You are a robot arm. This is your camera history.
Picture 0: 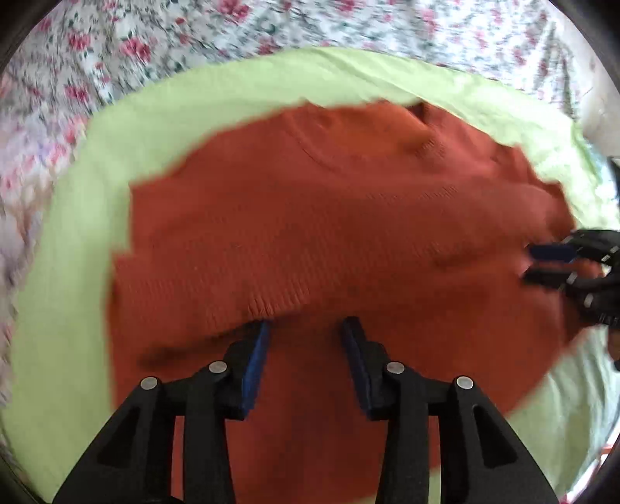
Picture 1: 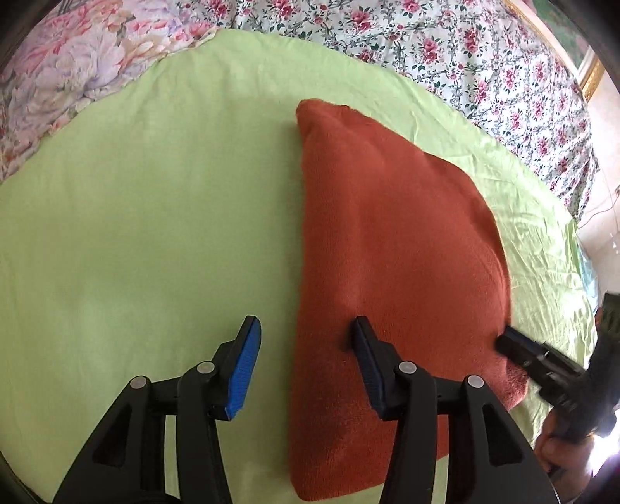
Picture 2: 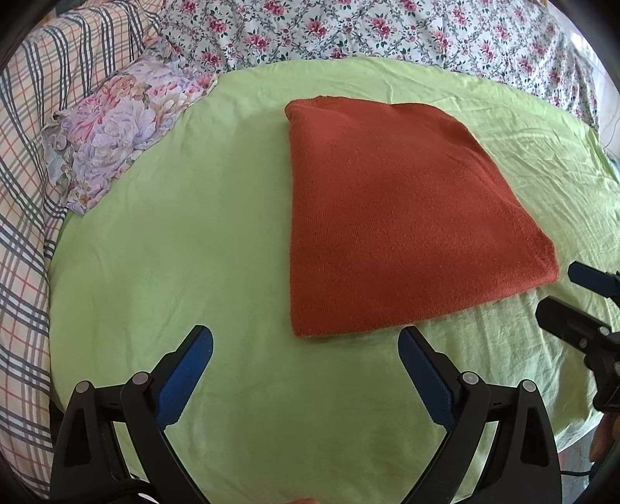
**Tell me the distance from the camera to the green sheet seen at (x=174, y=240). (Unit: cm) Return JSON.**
{"answer_cm": 22}

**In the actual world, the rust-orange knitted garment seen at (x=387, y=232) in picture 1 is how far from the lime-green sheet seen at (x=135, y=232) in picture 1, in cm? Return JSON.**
{"answer_cm": 17}

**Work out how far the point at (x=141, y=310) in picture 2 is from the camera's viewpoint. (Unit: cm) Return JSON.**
{"answer_cm": 17}

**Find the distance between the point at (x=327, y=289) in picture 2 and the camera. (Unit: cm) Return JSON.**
{"answer_cm": 14}

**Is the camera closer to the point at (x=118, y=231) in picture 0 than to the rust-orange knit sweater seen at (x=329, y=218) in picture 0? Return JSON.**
{"answer": false}

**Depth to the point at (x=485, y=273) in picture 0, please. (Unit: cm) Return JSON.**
{"answer_cm": 13}

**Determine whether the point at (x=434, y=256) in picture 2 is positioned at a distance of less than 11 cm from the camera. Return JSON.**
{"answer": false}

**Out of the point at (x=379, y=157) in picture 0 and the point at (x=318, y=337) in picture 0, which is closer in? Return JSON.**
{"answer": "point at (x=318, y=337) in picture 0"}

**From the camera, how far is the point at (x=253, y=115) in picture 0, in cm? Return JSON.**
{"answer_cm": 21}

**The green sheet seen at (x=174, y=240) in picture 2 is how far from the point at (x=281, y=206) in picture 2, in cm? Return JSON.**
{"answer_cm": 11}

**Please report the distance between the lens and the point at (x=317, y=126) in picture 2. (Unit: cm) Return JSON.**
{"answer_cm": 22}

